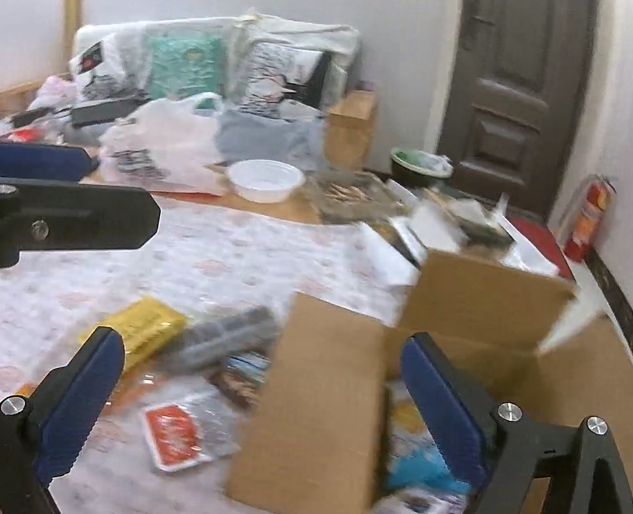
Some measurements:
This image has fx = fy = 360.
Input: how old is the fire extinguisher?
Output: can't tell from a photo
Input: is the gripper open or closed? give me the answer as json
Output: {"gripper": "open"}
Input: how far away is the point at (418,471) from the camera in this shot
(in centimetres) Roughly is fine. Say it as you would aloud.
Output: twenty-two centimetres
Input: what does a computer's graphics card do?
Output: it handles the work of drawing images and video for the screen.
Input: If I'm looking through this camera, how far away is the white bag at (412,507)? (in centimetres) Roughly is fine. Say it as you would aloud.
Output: eighteen centimetres
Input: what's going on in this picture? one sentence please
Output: a robot gripper is held over a cluttered table with a patterned cloth, some packets and an open cardboard box, with cushions, a door and a fire extinguisher in the background.
